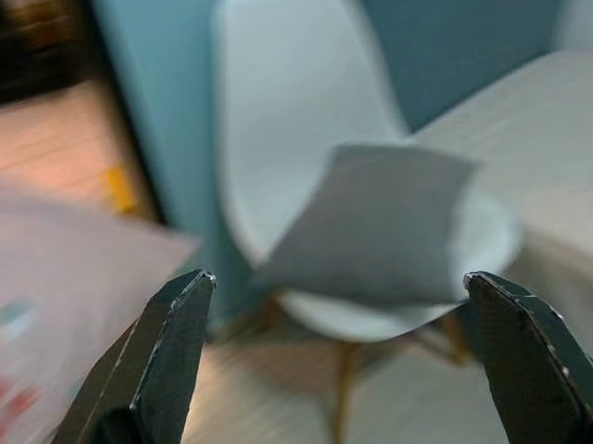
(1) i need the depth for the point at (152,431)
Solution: It's roughly 74 millimetres from the lens.
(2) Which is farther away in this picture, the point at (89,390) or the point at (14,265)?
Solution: The farther one is the point at (14,265).
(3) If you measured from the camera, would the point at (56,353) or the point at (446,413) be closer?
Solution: The point at (56,353) sits closer.
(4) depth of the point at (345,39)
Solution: About 804 millimetres.
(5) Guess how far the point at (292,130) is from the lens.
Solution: Its depth is about 798 millimetres.
